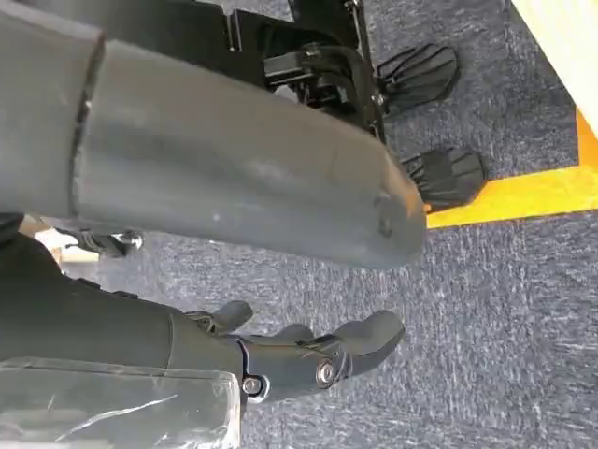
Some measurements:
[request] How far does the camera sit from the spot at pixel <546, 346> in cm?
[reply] 61.0 centimeters
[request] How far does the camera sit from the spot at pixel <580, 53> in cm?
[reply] 17.3 centimeters
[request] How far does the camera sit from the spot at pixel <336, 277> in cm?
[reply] 86.1 centimeters
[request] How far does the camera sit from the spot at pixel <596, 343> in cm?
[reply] 57.0 centimeters
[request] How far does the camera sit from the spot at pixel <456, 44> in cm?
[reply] 69.9 centimeters
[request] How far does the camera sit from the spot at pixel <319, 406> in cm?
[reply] 89.5 centimeters
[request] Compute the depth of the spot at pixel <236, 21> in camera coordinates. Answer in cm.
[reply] 30.7 centimeters
